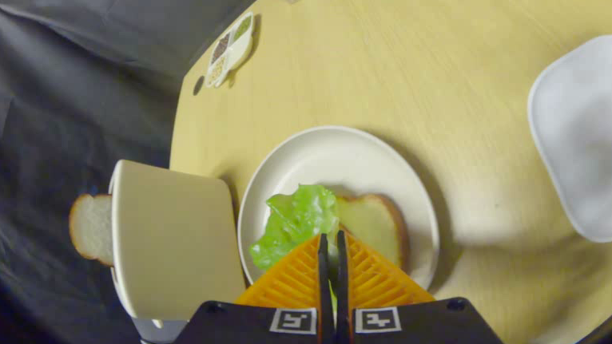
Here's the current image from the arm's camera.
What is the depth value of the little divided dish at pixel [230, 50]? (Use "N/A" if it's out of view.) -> Approximately 18.6 inches.
